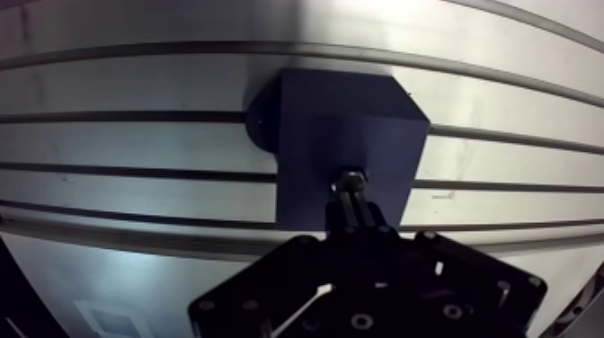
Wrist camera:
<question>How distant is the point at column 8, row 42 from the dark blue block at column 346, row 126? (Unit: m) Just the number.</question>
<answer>0.26</answer>
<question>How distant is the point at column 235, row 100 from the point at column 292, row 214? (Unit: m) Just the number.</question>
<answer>0.09</answer>
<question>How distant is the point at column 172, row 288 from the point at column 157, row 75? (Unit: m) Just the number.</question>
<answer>0.22</answer>
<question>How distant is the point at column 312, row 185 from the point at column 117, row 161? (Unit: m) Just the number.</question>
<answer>0.17</answer>
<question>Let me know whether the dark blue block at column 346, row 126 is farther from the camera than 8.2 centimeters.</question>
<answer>Yes.</answer>
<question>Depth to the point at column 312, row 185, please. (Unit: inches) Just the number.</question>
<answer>7</answer>
